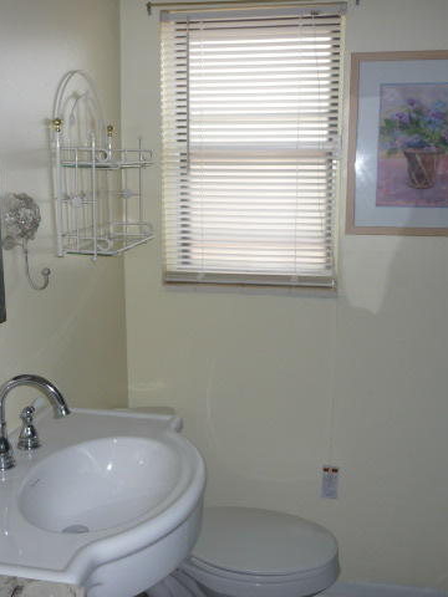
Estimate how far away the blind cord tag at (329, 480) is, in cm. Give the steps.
Endpoints: (331, 466), (328, 498)
Actual size ≈ 11.2 cm
Size in pixels = √((331 - 328)² + (498 - 466)²) = 32 px
Focal length ≈ 640 px
Depth = focal length · actual size / size in pixels = 640 · 11.2 / 32 = 224.0 cm
